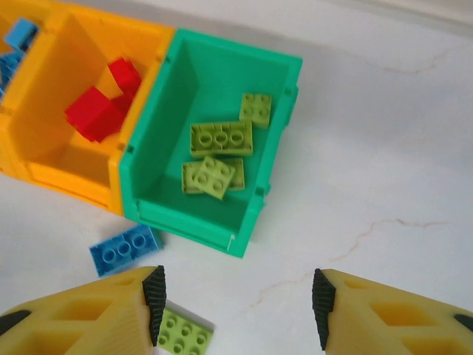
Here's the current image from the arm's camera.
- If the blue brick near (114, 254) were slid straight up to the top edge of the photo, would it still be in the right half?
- No.
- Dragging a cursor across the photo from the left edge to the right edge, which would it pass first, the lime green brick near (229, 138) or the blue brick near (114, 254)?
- The blue brick.
